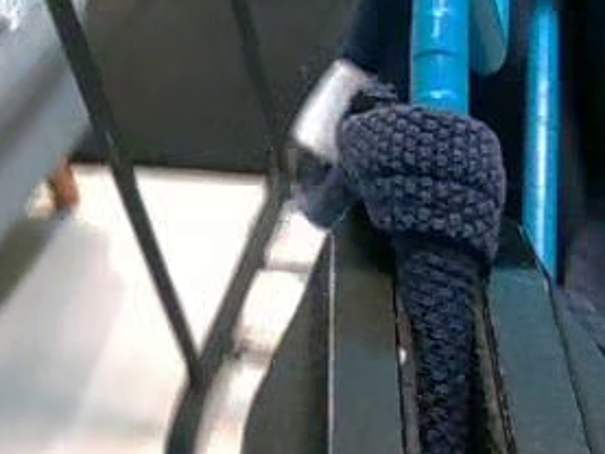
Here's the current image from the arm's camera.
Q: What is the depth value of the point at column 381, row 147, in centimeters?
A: approx. 8.3 centimeters
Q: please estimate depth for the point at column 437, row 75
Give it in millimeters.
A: approx. 97 millimeters
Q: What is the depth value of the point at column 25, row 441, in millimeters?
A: approx. 927 millimeters
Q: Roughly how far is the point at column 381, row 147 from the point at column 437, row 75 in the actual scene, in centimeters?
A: approx. 1.8 centimeters
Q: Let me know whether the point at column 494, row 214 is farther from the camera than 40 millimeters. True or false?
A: true
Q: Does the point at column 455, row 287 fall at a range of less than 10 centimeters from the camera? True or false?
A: true
